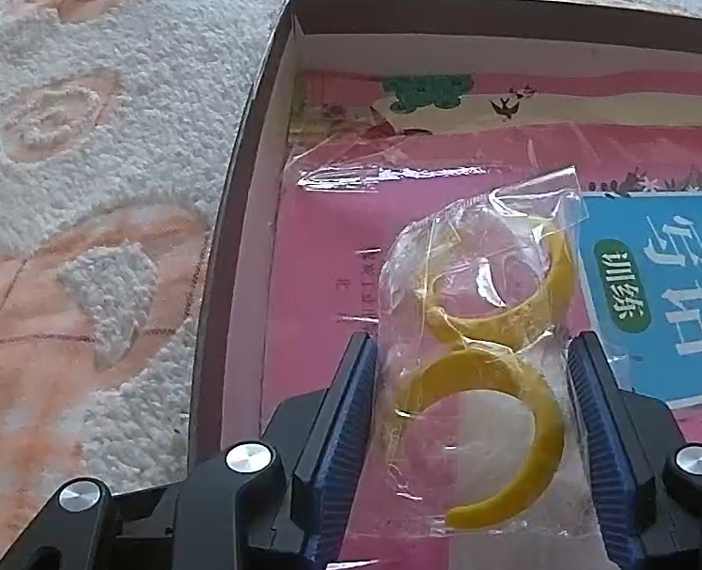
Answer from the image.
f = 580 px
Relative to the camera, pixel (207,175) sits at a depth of 21 cm.
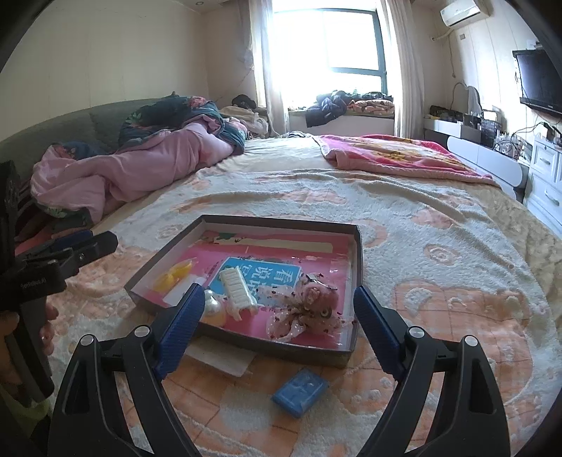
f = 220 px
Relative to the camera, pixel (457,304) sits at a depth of 20 cm.
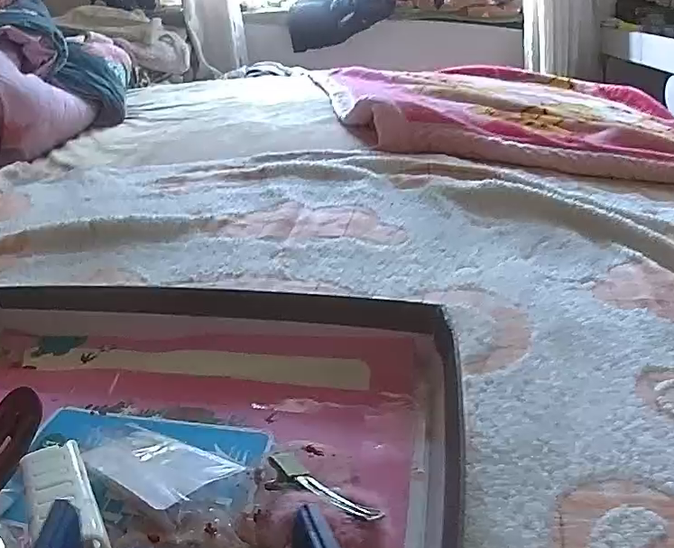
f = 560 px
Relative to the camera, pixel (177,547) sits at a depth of 17 cm.
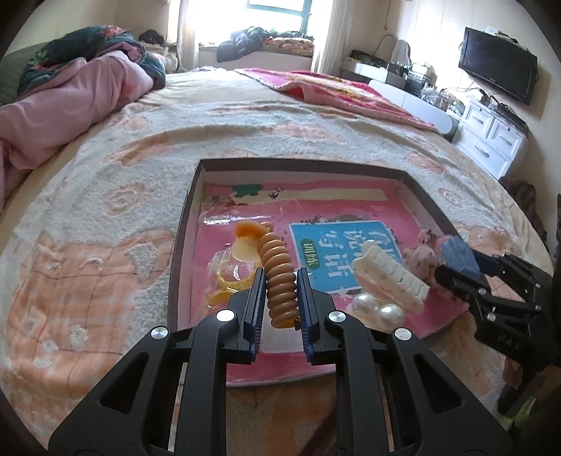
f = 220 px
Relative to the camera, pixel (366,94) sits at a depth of 97 cm.
